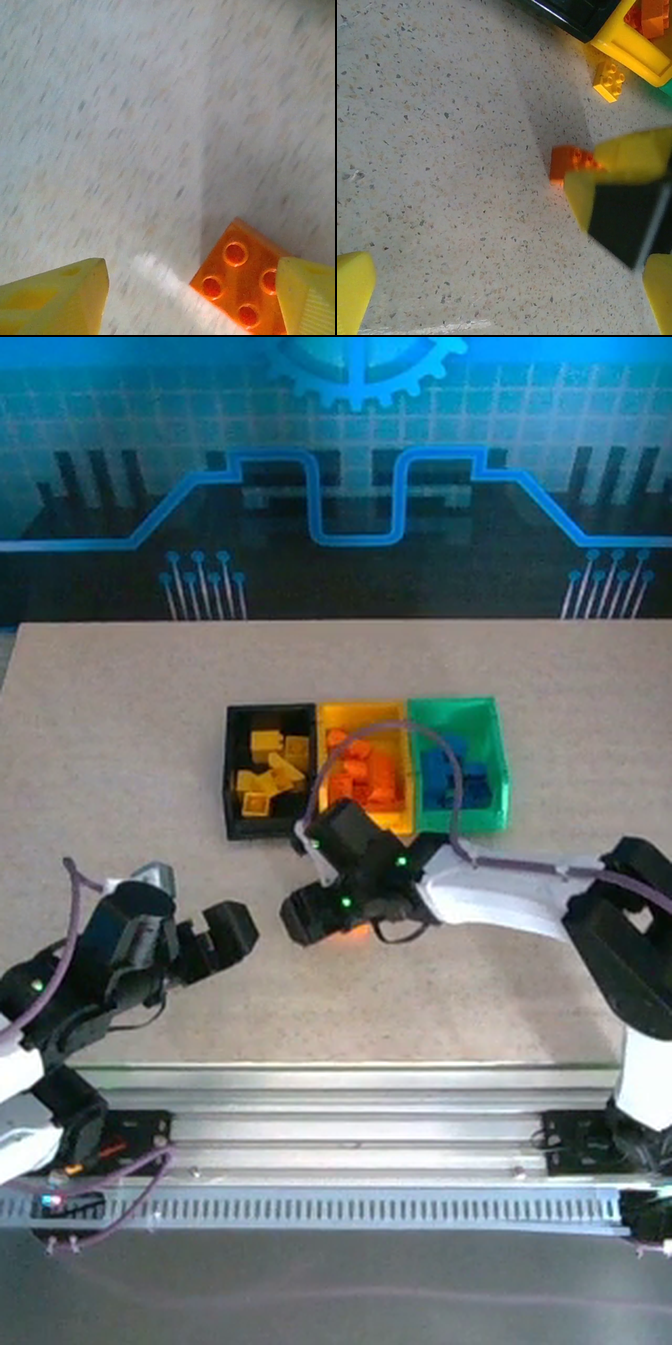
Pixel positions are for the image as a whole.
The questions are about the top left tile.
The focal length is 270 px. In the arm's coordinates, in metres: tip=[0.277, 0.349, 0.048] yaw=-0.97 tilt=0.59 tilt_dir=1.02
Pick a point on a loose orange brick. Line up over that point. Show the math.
Loose orange brick: pixel (242, 279)
Where the gripper would land: (203, 258)
Error right in the picture: about 0.015 m
Error up in the picture: about -0.006 m
Picture right, in the arm's axes = (cos(yaw), sin(yaw)) = (cos(-0.97), sin(-0.97)) = (0.565, -0.825)
Picture up, in the arm's axes = (-sin(yaw), cos(yaw)) = (0.825, 0.565)
Move = error right * picture right + error up * picture up = 0.015 * (0.565, -0.825) + (-0.006) * (0.825, 0.565) = (0.004, -0.016) m
Goal = tip + move = (0.277, 0.349) + (0.004, -0.016) = (0.281, 0.333) m
Distance to move = sqrt(0.004^2 + (-0.016)^2) = 0.016 m
Lined up before the move (within 0.02 m)? 0.016 < 0.02, so yes
